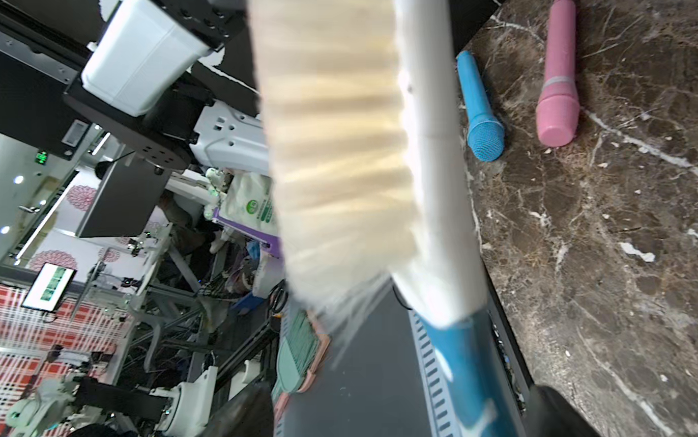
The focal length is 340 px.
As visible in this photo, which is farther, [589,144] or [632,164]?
[589,144]

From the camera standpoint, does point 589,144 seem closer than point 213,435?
No

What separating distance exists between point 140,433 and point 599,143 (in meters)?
1.206

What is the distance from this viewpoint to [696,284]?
0.764 feet

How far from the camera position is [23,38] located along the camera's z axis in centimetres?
57.0

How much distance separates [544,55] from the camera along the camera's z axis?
0.434 metres

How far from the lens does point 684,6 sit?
0.301 metres

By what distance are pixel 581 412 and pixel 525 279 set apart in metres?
0.122

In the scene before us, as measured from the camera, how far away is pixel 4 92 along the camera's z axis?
2.008 feet

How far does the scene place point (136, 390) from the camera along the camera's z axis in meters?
1.020

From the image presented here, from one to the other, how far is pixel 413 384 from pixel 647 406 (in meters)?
0.248

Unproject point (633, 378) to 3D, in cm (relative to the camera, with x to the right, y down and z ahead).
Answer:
(22.7, 11.9, 24.9)

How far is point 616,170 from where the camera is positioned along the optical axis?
0.309 m

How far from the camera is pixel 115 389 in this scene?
100.6 cm

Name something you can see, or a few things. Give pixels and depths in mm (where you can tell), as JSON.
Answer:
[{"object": "pink microphone", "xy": [557, 76], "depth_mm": 364}, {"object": "scrub brush", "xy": [426, 111]}]

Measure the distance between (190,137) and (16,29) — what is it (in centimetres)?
39.4

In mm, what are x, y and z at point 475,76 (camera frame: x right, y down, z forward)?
(198, -206, 503)

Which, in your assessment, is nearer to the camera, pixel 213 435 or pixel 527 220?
pixel 213 435
